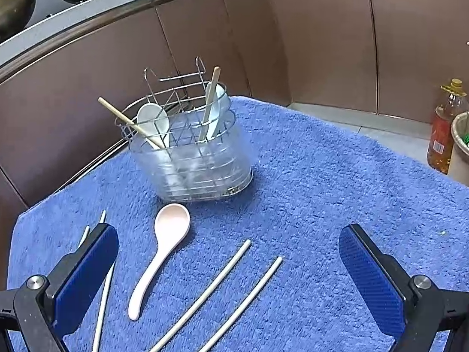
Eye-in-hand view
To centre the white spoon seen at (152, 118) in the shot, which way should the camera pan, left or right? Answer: left
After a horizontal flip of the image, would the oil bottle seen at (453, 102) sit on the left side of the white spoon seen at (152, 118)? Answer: yes
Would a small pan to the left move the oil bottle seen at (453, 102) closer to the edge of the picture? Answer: yes
